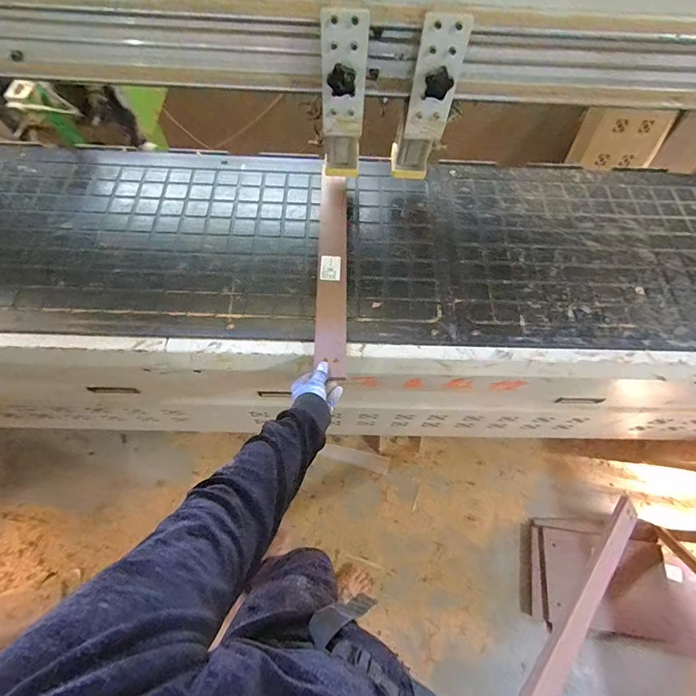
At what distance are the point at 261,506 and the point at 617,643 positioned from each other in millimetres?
1451

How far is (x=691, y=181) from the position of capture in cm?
101.9

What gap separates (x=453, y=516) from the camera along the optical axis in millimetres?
1388

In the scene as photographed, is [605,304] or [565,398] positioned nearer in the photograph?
[605,304]

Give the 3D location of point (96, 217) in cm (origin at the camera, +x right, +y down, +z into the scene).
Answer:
(-59.1, -30.5, 90.6)

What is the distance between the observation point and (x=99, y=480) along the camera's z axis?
1.50 m

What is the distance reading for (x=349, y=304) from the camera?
80.3 cm

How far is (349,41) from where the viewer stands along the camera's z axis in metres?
0.59

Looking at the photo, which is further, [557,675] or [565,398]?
[565,398]

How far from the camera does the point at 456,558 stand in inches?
52.57

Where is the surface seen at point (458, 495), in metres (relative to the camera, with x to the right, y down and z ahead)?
(0.406, 0.540, 1.414)

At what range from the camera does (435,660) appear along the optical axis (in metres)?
1.23

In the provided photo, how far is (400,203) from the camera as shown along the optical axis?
0.94m

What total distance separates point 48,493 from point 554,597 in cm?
186.1

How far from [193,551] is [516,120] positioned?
216.3cm

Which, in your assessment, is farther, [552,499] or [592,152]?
[592,152]

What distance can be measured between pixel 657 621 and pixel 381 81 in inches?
67.38

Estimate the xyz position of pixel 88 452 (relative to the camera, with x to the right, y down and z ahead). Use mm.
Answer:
(-1038, 418, 1543)

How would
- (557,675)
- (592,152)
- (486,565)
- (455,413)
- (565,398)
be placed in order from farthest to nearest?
(592,152) > (486,565) > (455,413) > (565,398) > (557,675)

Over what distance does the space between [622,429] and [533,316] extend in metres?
0.73

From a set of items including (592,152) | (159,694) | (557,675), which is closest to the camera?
(159,694)

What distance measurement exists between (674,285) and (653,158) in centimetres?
133.0

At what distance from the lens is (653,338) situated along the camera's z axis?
2.630 ft
